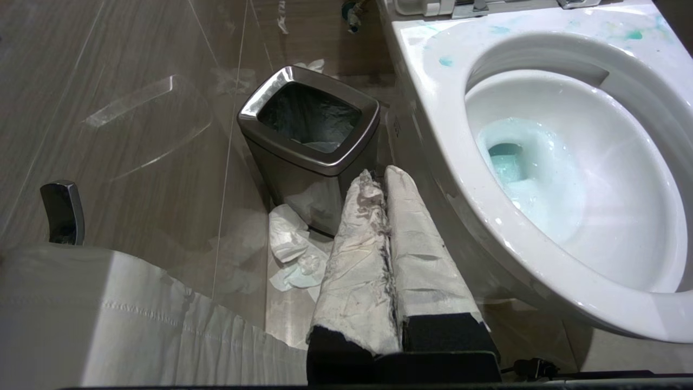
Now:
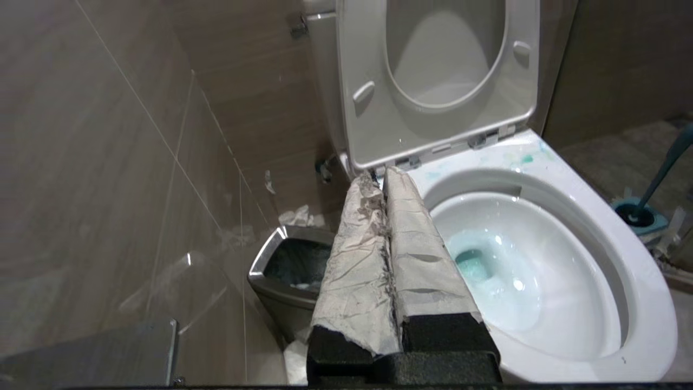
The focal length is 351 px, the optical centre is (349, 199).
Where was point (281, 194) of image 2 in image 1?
[295, 38]
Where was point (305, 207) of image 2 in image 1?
[320, 62]
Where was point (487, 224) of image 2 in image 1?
[543, 115]
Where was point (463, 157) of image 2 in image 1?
[546, 15]
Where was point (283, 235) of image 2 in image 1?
[288, 77]
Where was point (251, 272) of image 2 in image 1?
[243, 112]
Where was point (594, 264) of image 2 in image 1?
[673, 186]
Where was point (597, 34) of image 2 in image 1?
out of view
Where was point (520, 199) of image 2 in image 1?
[597, 90]
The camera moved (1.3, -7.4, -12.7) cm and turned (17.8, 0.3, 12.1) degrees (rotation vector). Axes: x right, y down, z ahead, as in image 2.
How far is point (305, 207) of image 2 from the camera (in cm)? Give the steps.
Match in image 1: (320, 62)
Lens distortion: small
Without the rotation = (320, 62) rotated by (-17.8, -0.3, -12.1) degrees = (305, 185)
Disparity in y = 185 - 207 = -22 px
Pixels from centre = 185 - 199 = -14 px
Depth = (focal length * move down - pixels from centre * move ahead) / disparity = (351 * (-7.4) - (-14) * (-12.7)) / (-22) = (-2597.4 - 177.8) / (-22) = -2775.2 / (-22) = 126.1 cm
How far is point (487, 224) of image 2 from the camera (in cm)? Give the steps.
Match in image 1: (543, 115)
Lens distortion: small
Without the rotation = (543, 115) rotated by (-17.8, -0.3, -12.1) degrees = (523, 188)
Disparity in x = 523 - 487 = 36 px
Pixels from centre = 523 - 349 = 174 px
Depth = (focal length * move right - pixels from centre * move ahead) / disparity = (351 * 1.3 - 174 * (-12.7)) / 36 = (456.3 - (-2209.8)) / 36 = 2666.1 / 36 = 74.1 cm
